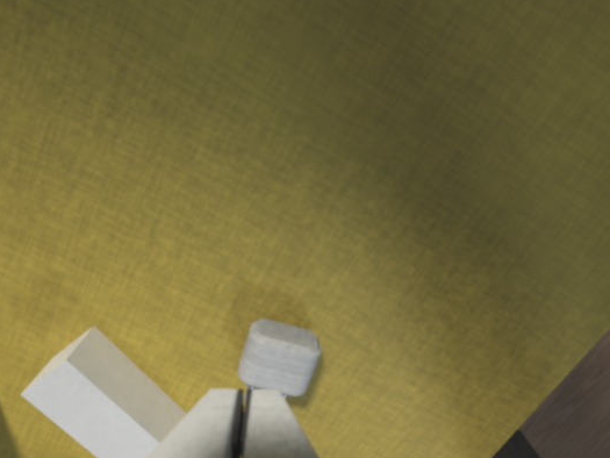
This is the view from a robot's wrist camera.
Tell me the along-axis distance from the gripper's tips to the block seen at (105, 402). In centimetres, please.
about 9 centimetres
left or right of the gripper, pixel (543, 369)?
right
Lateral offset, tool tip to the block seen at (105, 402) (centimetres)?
left by 8 centimetres
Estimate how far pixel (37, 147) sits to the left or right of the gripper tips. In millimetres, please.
left by 106 millimetres
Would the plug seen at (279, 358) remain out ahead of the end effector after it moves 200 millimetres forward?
no
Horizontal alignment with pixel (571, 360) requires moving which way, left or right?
right
